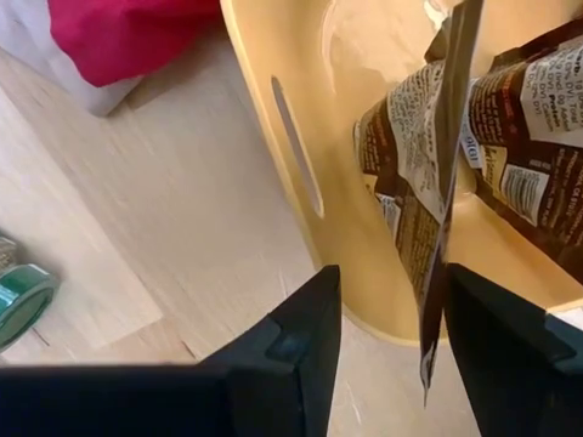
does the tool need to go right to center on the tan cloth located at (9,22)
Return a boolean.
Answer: false
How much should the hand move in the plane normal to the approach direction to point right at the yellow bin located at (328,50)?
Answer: left by 2.1 centimetres, then up by 6.4 centimetres
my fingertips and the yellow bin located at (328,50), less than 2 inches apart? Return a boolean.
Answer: false
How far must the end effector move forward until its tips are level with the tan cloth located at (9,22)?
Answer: roughly 9.3 centimetres
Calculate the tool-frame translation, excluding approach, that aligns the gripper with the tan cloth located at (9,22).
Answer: left by 15.9 centimetres, then up by 7.6 centimetres
